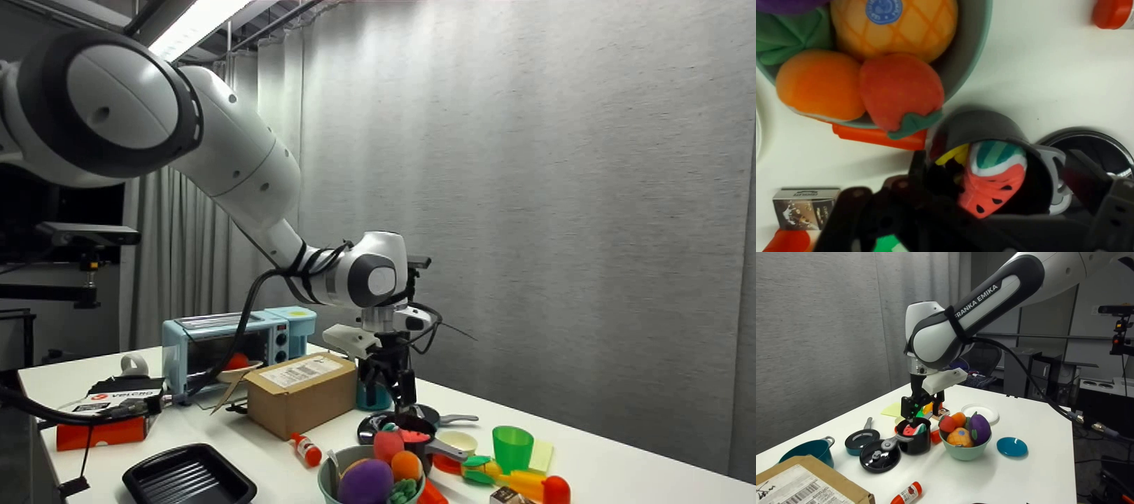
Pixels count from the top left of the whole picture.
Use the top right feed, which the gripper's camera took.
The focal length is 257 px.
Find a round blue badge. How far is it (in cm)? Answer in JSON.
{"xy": [884, 10], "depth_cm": 16.4}
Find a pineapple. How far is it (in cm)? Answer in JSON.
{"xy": [898, 34], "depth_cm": 16.9}
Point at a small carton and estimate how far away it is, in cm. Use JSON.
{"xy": [805, 211], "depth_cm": 30.8}
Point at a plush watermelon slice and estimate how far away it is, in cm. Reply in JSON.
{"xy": [996, 178], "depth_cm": 20.7}
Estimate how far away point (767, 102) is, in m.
0.28
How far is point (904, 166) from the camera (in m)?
0.31
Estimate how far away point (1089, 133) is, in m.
0.28
